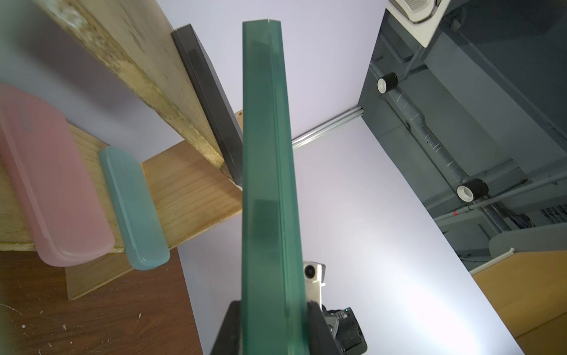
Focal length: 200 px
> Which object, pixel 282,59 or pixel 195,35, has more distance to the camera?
pixel 195,35
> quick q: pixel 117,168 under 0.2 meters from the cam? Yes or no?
No.
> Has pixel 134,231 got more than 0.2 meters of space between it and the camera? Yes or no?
Yes.
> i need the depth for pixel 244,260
Close to 0.085 meters.
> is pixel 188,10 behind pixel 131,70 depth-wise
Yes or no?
Yes.
